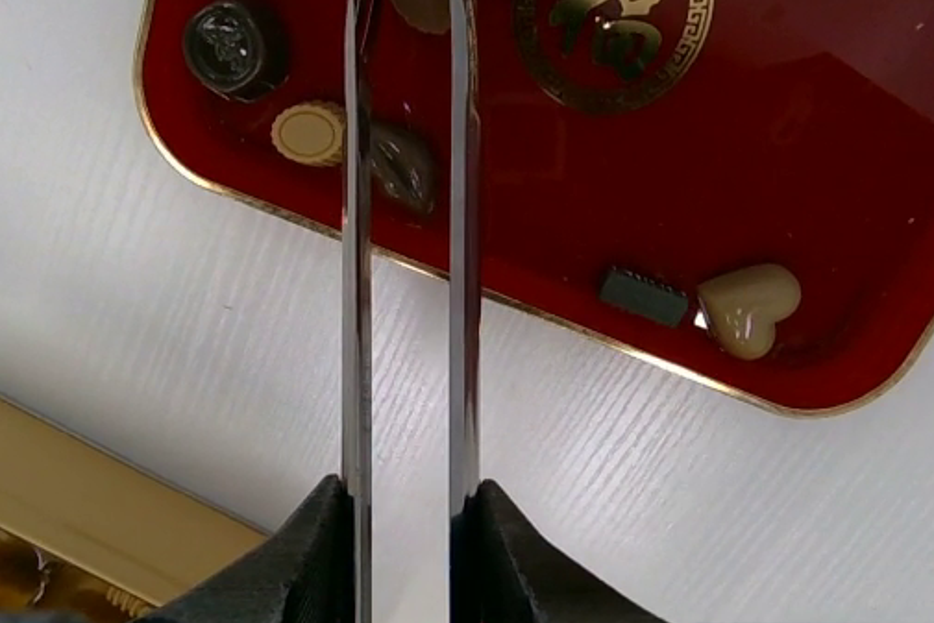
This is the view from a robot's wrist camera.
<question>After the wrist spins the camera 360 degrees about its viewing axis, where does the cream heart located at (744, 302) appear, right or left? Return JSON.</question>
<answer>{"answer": "right"}</answer>
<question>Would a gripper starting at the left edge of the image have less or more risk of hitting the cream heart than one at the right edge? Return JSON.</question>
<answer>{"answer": "less"}</answer>
